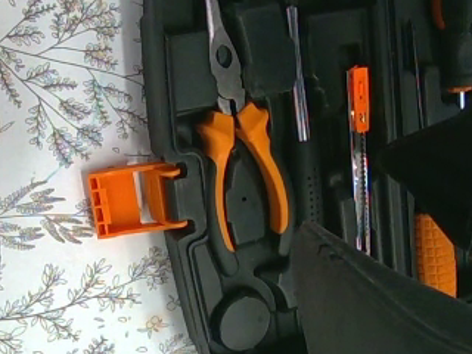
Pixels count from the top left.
For the orange latch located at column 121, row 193 to be deleted by the crop, which half of the frame should be trimmed off, left or right?
left
If the camera pans steadily, which direction, left or right, keeps the tool case located at column 370, row 24 in view the longest?
right
Swinging the camera to the right, is the orange latch lost from view later or earlier than the middle of the current shot?
earlier
